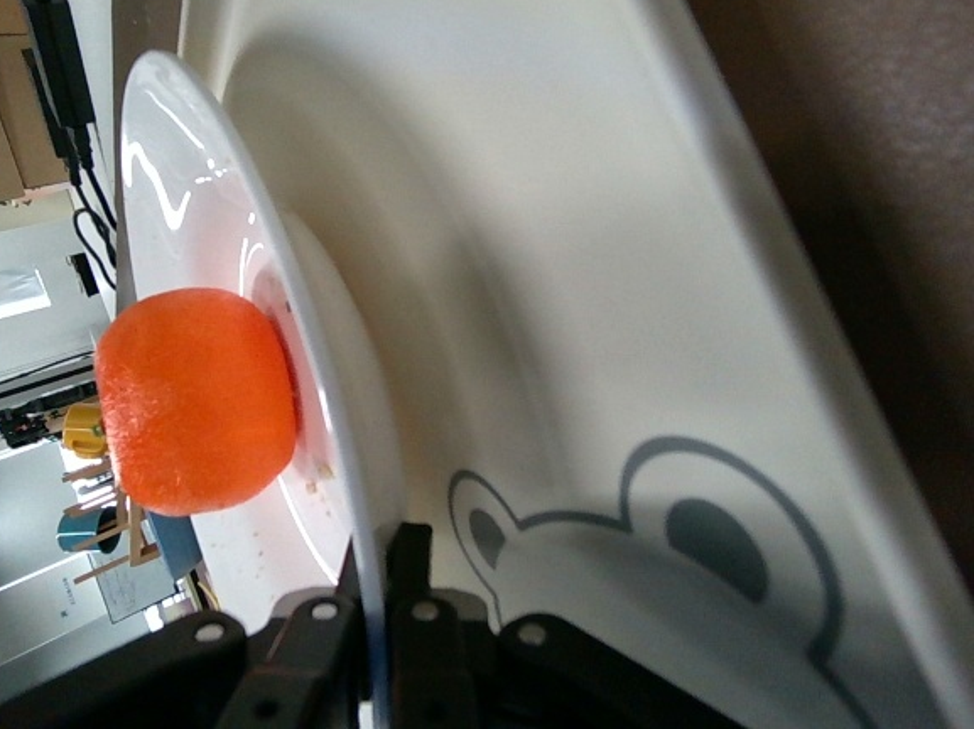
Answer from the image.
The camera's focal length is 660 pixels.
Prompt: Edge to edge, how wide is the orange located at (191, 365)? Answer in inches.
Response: 2.0 inches

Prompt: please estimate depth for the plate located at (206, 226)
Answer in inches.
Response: 8.8 inches

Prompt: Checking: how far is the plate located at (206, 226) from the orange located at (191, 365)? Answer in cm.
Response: 6.4 centimeters

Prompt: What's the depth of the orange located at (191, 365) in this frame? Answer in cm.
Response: 17.7 centimeters

